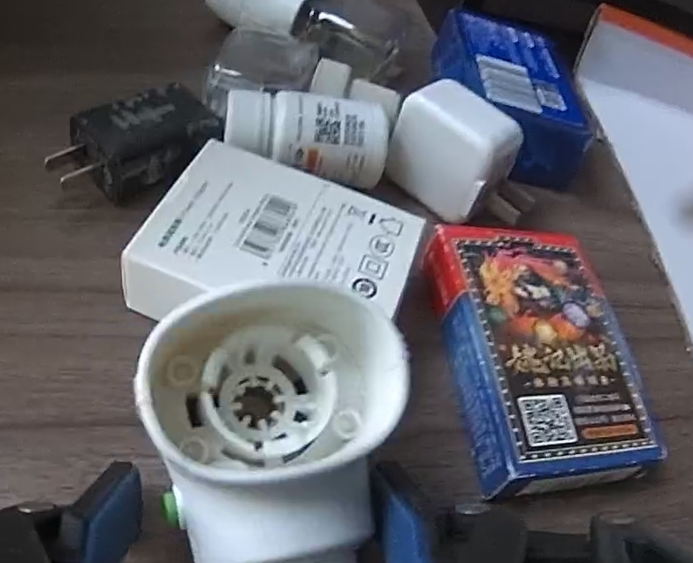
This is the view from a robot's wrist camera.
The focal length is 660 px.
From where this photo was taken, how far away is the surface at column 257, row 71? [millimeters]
The camera sees the surface at column 257, row 71 at a depth of 244 mm.
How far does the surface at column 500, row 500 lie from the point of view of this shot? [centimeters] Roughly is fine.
From where the picture was taken, the surface at column 500, row 500 is about 18 cm away.
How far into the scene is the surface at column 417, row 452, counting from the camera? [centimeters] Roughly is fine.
Seen from the camera, the surface at column 417, row 452 lies at a depth of 19 cm.
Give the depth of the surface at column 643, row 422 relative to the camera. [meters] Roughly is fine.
The surface at column 643, row 422 sits 0.19 m from the camera.
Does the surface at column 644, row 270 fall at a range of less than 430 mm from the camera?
Yes
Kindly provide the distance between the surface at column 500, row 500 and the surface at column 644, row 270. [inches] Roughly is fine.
In the real scene, the surface at column 500, row 500 and the surface at column 644, row 270 are separated by 5 in, point to point.
